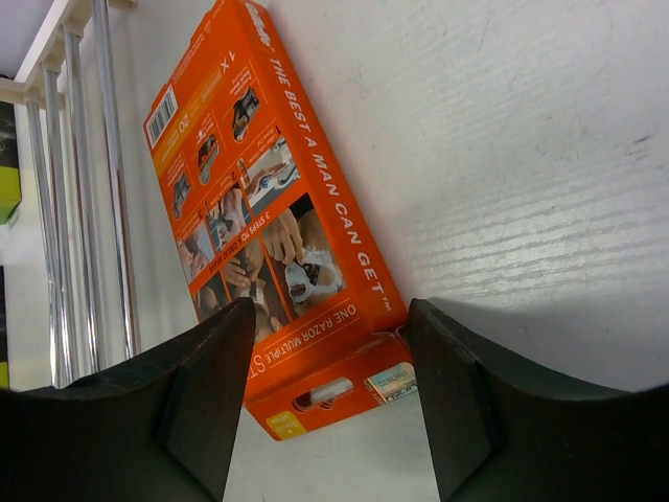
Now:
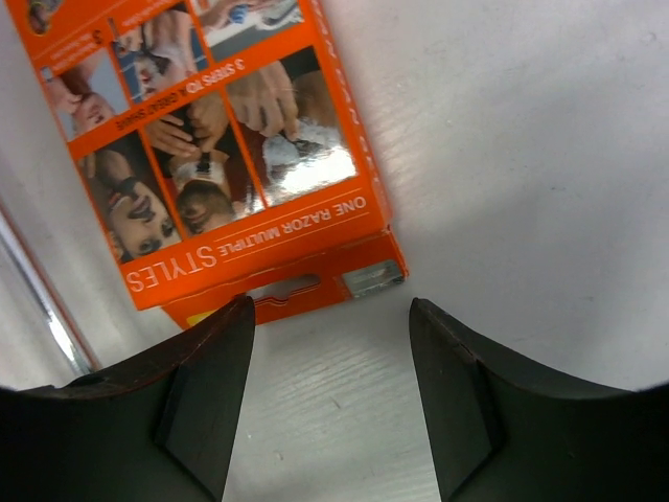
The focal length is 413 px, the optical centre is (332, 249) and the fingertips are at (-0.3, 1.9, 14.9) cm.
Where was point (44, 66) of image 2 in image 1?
[179, 238]
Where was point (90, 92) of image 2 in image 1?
[197, 250]
